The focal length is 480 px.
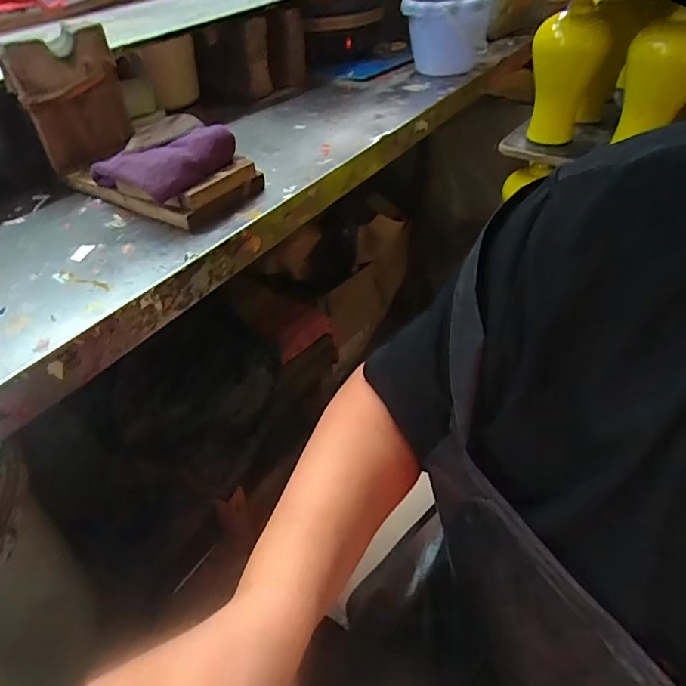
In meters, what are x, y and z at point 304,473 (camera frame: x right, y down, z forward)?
(-0.026, 0.087, 0.326)

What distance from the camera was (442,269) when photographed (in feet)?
4.04

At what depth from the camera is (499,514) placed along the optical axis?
251 mm

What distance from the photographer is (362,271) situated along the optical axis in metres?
1.02

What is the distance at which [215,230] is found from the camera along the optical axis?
0.47 metres

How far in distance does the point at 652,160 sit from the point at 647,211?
0.80 inches

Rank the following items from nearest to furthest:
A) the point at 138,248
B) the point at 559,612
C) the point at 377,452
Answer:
the point at 559,612, the point at 377,452, the point at 138,248

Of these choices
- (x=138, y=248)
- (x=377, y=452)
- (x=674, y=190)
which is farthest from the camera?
(x=138, y=248)

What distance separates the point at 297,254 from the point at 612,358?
752mm

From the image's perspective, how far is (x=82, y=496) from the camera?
2.621ft

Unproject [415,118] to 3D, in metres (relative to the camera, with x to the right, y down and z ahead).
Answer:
(0.111, -0.348, 0.742)

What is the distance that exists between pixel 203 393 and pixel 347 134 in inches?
16.77

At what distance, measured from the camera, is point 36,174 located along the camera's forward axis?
56.9cm

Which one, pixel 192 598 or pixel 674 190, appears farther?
pixel 192 598

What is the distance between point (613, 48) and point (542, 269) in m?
0.71

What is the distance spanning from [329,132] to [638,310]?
581mm

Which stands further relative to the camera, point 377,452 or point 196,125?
point 196,125

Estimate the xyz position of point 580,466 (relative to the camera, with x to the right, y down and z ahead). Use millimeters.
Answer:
(107, 56, 225)

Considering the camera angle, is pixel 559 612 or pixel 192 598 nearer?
pixel 559 612

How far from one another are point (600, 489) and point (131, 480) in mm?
761

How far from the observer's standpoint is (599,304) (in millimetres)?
219

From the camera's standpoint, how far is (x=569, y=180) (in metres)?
0.23

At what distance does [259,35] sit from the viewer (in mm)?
791
